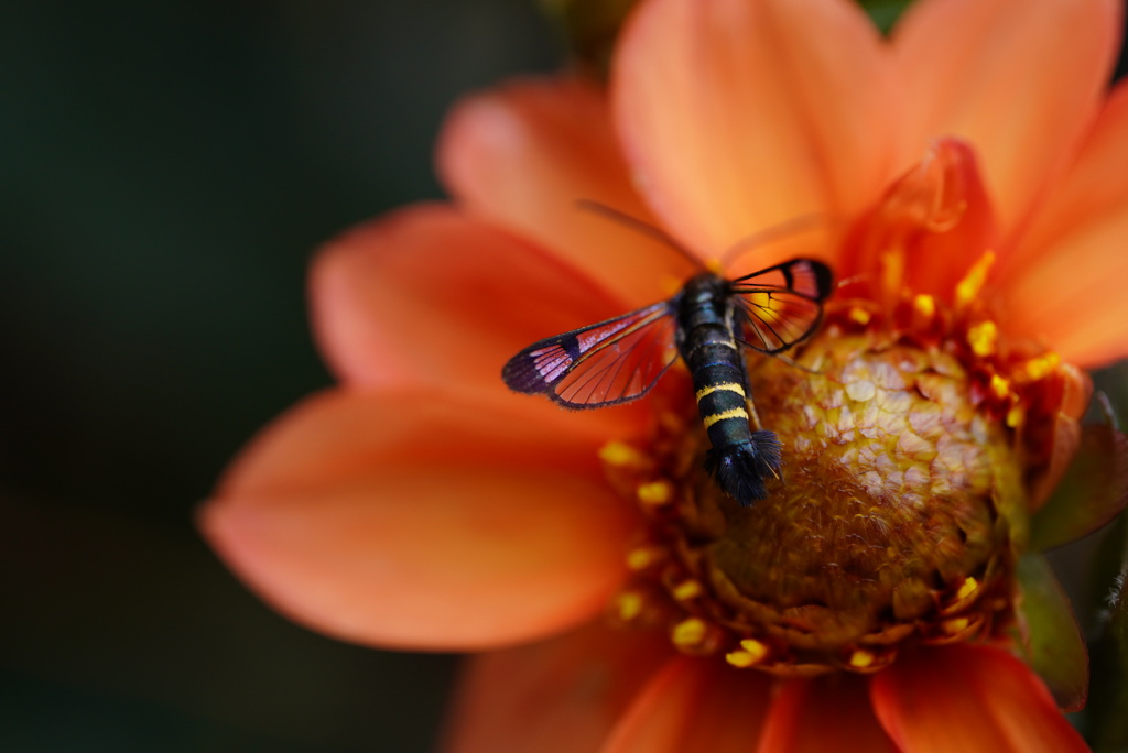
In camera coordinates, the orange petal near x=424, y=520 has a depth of 10.1 cm.
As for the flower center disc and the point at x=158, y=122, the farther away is the point at x=158, y=122.
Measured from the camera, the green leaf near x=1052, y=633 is 8.7 cm away.
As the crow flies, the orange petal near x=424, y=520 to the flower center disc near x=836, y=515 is 2.5 cm.
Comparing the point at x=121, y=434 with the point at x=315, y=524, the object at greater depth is the point at x=121, y=434.
